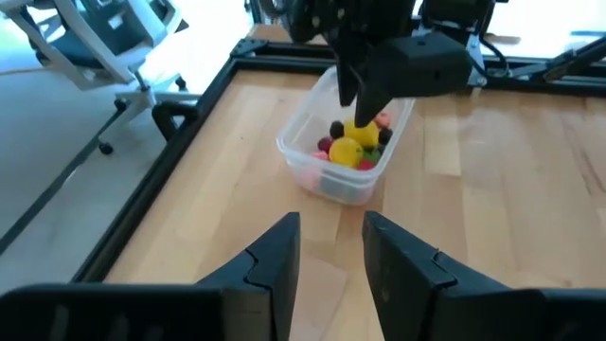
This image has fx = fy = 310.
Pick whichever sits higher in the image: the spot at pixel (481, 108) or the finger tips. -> The spot at pixel (481, 108).
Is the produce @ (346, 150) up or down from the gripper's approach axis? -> Down.
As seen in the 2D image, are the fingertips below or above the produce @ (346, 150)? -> Below.
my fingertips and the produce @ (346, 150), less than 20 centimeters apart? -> No.
